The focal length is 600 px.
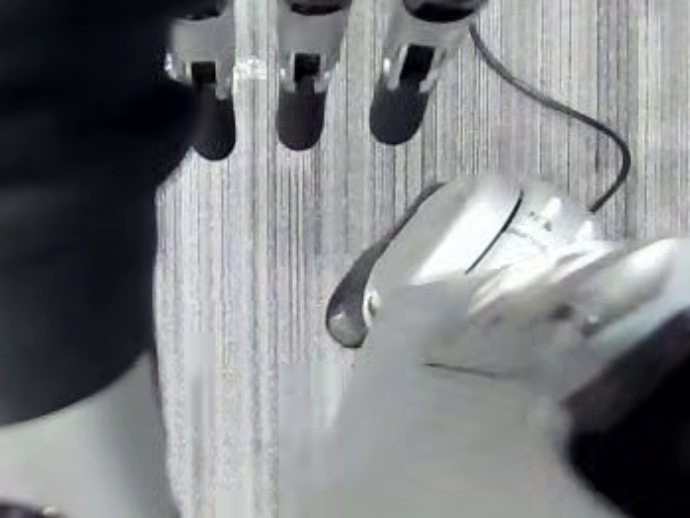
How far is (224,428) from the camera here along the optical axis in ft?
2.013

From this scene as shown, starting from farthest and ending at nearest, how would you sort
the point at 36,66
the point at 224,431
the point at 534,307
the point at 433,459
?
the point at 224,431, the point at 534,307, the point at 433,459, the point at 36,66

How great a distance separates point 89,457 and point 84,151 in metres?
0.035

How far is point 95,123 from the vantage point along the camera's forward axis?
0.052 metres

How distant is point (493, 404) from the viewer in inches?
7.14

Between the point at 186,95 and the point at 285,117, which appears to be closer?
the point at 186,95

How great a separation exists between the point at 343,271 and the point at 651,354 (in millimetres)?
441

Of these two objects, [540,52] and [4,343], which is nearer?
[4,343]

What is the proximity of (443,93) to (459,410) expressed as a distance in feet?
1.426

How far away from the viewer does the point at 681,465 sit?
0.439 feet

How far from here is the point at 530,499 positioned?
0.149 m

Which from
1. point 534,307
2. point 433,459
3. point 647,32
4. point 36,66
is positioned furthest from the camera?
point 647,32

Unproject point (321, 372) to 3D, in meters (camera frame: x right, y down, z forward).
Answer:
(-0.025, 0.111, 0.599)

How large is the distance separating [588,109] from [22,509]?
0.576 metres

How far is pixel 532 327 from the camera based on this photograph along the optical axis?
0.199 meters

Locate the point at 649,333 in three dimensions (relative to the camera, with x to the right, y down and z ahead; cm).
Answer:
(7.5, 1.8, 16.3)

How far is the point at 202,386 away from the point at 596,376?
0.508 metres

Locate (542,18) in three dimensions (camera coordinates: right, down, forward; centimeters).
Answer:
(17.6, -21.8, 55.9)

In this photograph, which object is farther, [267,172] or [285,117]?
[267,172]

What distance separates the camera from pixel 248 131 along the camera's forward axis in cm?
59.2

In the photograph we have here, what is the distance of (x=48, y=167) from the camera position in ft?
0.163

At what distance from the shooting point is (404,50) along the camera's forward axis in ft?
0.484

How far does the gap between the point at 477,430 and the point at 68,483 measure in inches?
5.21
